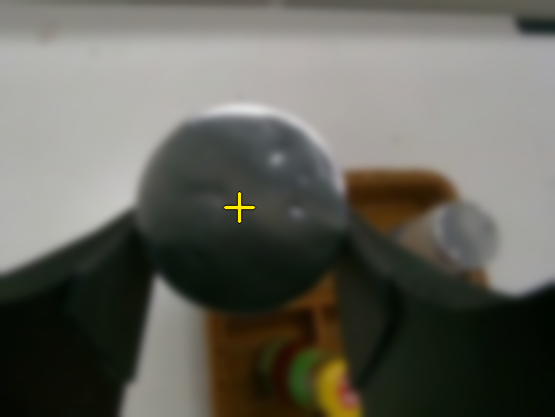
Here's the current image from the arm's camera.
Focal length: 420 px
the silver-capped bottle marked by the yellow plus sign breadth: 0.06 meters
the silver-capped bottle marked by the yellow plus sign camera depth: 0.11 meters
